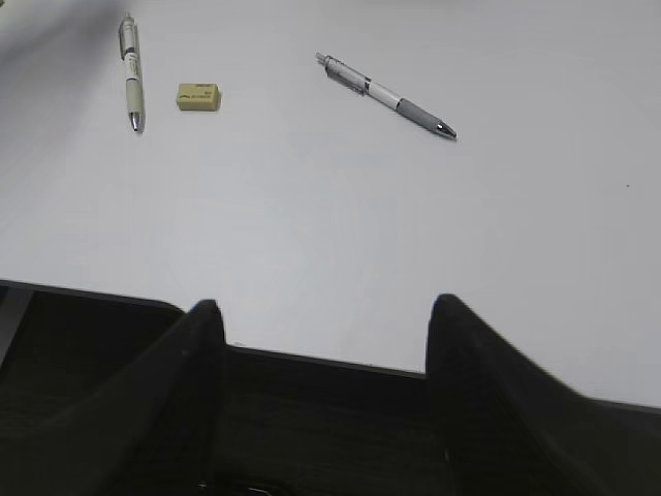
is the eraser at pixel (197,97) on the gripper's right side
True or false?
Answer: false
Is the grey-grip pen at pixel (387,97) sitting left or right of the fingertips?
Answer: Easy: right.
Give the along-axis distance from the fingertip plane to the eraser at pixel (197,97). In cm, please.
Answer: Something like 33.9 cm.
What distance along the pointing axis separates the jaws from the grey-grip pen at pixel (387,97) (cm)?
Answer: 32.6 cm or so.
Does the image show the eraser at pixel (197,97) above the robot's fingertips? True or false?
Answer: True.
